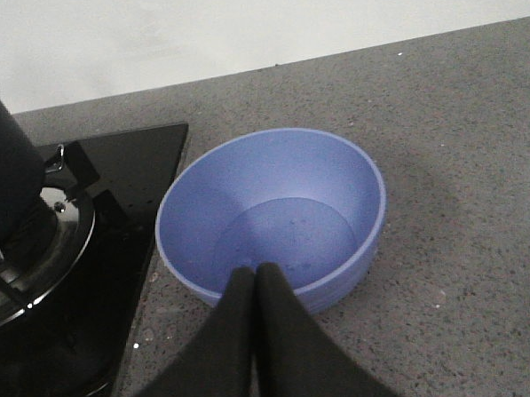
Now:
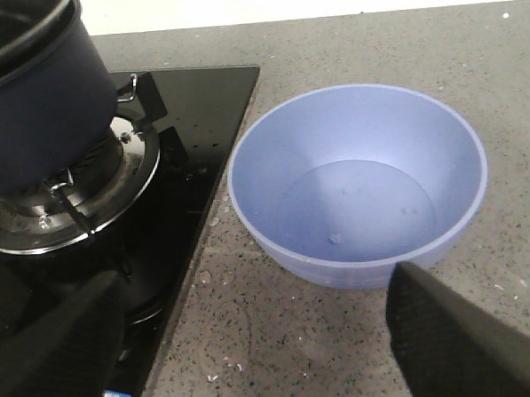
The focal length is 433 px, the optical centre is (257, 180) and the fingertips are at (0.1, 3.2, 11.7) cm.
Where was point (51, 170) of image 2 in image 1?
out of view
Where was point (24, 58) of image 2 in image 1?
out of view
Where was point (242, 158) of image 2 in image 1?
[170, 211]
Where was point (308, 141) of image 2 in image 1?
[234, 187]
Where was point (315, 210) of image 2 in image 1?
[248, 250]
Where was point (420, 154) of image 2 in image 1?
[334, 185]
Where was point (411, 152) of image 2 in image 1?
[327, 184]
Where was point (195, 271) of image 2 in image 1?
[138, 330]
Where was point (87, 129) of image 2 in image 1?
[14, 203]
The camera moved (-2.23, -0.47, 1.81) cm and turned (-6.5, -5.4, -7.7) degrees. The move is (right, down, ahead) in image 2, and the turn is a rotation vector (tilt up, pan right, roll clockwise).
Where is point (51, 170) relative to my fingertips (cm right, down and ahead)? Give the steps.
In image 1: out of view, so can't triangulate
Estimated depth ≈ 31.2 cm
Right of the camera ≈ -14.7 cm
Down from the camera ≈ -0.6 cm
Offset = (right, down, depth) - fingertips = (-14.7, -0.6, 31.2) - (0.1, 3.2, 11.7) = (-14.8, -3.8, 19.5) cm
Between the fingers? no
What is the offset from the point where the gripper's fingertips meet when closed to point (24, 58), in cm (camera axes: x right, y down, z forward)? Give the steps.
In image 1: out of view, so can't triangulate
Estimated depth ≈ 27.4 cm
Right of the camera ≈ -14.6 cm
Down from the camera ≈ -7.6 cm
Offset = (right, down, depth) - fingertips = (-14.6, -7.6, 27.4) - (0.1, 3.2, 11.7) = (-14.7, -10.8, 15.7) cm
Between the fingers? no
